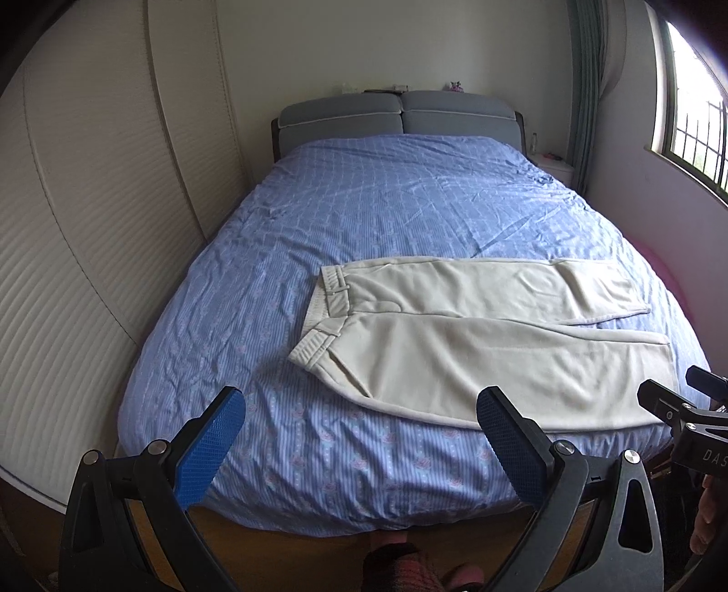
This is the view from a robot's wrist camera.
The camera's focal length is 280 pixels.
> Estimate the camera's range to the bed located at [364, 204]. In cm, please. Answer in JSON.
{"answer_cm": 94.3}
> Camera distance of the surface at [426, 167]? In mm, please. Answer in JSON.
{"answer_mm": 1227}
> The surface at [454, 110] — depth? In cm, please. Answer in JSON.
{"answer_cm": 151.9}
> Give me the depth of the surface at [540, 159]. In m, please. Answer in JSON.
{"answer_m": 1.724}
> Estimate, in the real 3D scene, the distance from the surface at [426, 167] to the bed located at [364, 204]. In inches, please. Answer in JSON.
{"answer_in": 21.1}
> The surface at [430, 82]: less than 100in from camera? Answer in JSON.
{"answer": true}
